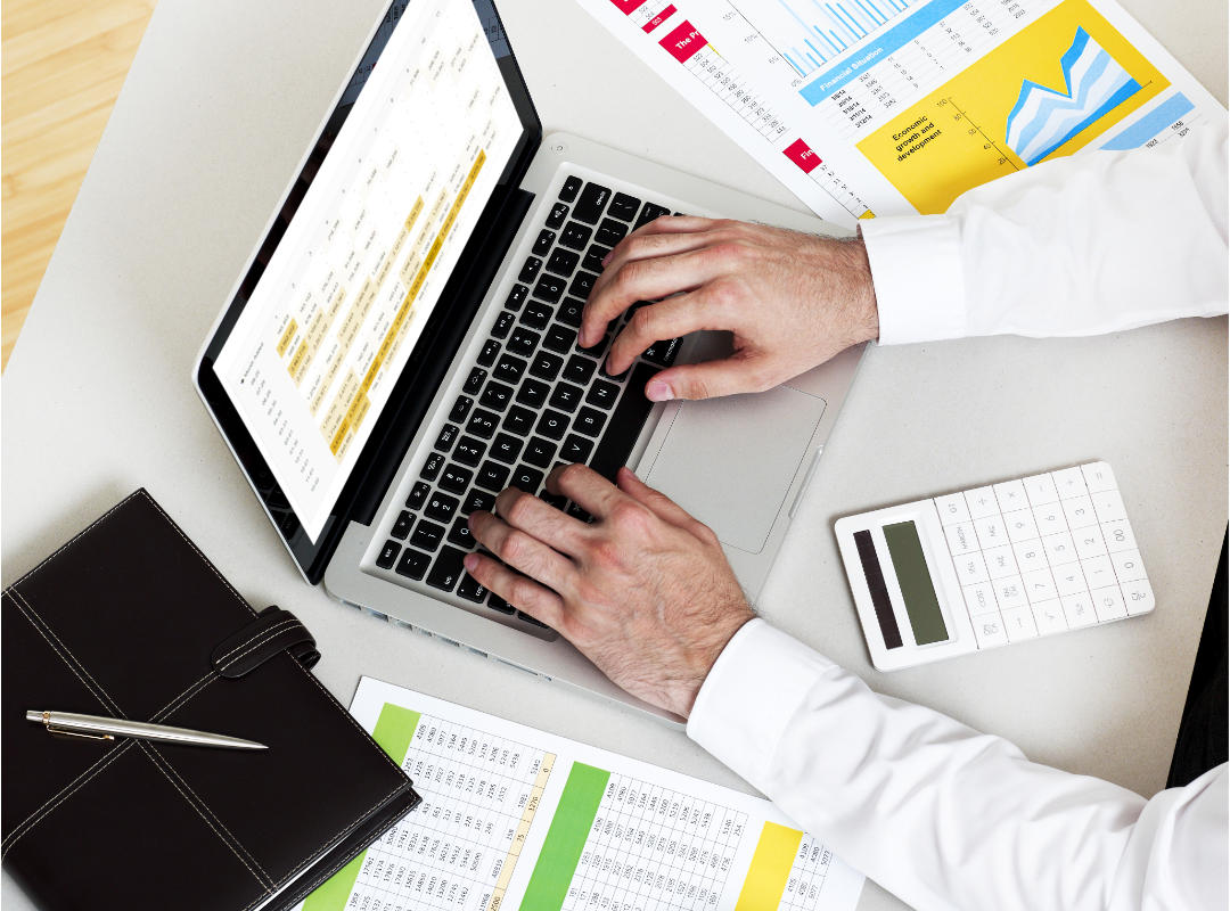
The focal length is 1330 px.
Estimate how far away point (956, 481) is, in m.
0.814
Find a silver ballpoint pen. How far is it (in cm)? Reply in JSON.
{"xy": [132, 729], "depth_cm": 71.0}
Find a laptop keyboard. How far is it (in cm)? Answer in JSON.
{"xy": [532, 397], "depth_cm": 82.9}
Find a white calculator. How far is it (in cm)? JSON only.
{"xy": [994, 566], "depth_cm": 78.3}
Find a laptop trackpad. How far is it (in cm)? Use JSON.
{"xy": [737, 460], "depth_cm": 81.8}
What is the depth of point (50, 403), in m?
0.843
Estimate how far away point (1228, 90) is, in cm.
89.4
